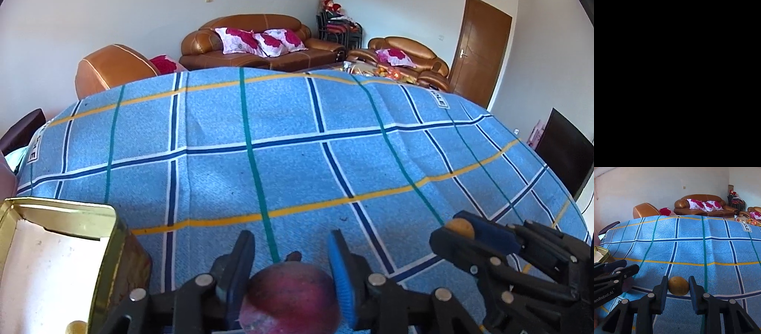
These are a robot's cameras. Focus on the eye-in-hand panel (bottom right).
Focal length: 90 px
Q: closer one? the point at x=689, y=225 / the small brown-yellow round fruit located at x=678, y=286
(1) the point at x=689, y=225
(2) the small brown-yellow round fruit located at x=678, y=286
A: (2) the small brown-yellow round fruit located at x=678, y=286
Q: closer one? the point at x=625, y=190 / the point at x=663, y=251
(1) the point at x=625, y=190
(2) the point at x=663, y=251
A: (2) the point at x=663, y=251
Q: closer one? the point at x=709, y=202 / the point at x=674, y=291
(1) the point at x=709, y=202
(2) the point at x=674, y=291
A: (2) the point at x=674, y=291
